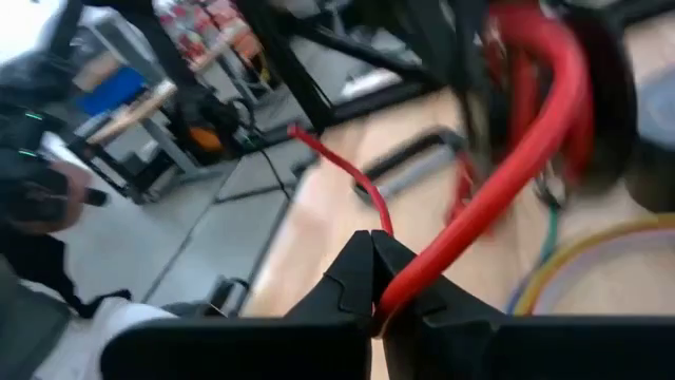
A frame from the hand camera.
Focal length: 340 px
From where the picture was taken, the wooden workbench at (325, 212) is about four hundred seventy-seven millimetres away.
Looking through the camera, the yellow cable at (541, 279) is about two hundred fifty-eight millimetres away.
